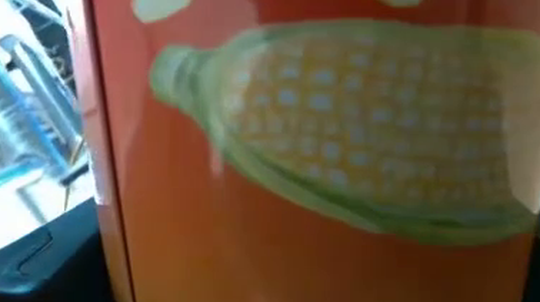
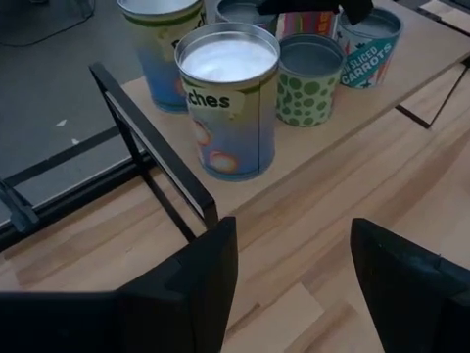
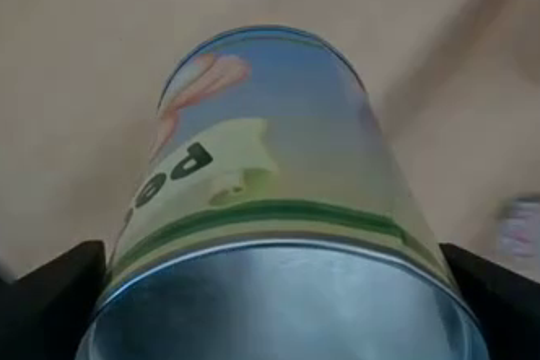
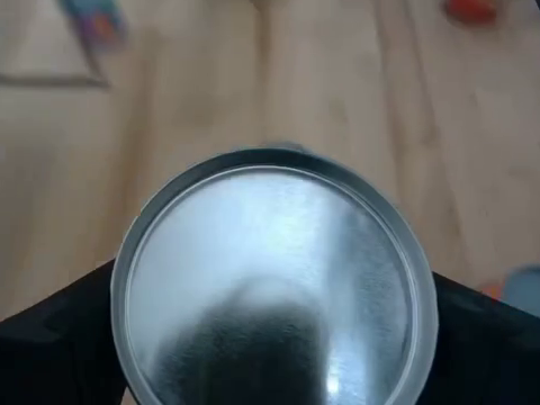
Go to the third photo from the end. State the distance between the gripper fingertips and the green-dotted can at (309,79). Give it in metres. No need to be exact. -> 0.17 metres
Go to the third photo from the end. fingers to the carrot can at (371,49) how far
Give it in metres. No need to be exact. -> 0.25 metres
